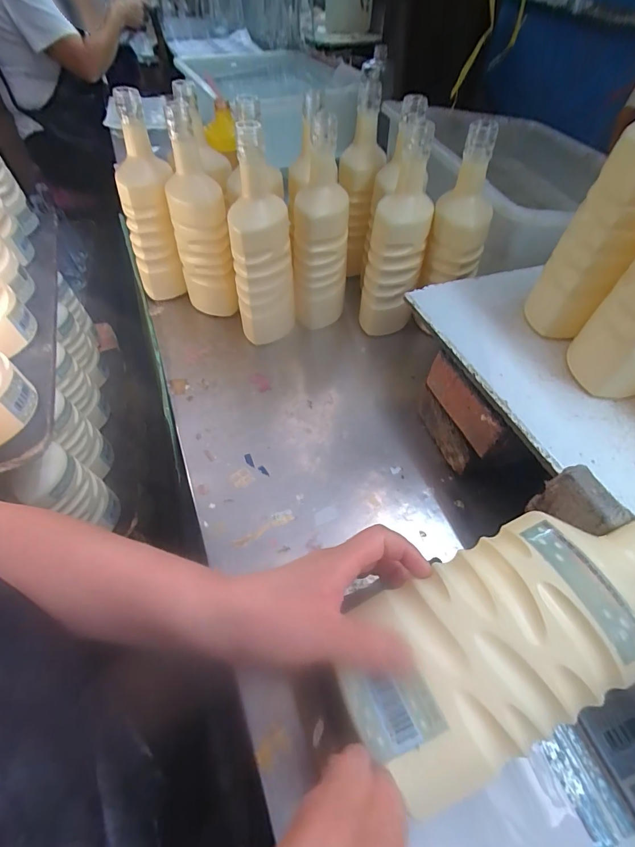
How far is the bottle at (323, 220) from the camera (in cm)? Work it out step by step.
Edge pixels: (323, 110), (316, 330)
Physical size ≈ 29.8 cm
Size in pixels = √((323 - 316)² + (330 - 110)²) = 220 px
Focal length ≈ 390 px
Distance = focal length × physical size / size in pixels = 390 × 29.8 / 220 = 52.8 cm
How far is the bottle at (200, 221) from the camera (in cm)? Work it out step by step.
Edge pixels: (173, 99), (221, 317)
Physical size ≈ 29.6 cm
Size in pixels = √((221 - 173)² + (317 - 99)²) = 223 px
Distance = focal length × physical size / size in pixels = 390 × 29.6 / 223 = 51.8 cm
